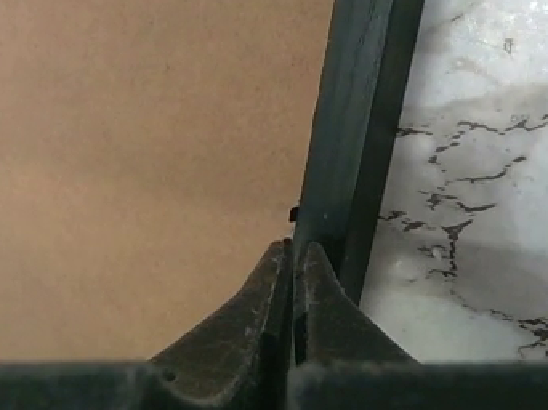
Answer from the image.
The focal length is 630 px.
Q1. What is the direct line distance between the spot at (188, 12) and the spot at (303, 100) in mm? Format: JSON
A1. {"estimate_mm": 42}

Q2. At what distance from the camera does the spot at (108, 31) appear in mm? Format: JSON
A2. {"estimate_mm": 187}

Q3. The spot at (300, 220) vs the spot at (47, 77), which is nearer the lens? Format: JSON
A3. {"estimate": "spot at (300, 220)"}

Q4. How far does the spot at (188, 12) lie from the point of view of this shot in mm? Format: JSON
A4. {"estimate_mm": 166}

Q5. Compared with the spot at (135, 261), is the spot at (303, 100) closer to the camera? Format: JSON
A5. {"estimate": true}

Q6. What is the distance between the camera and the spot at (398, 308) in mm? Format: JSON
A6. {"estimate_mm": 161}

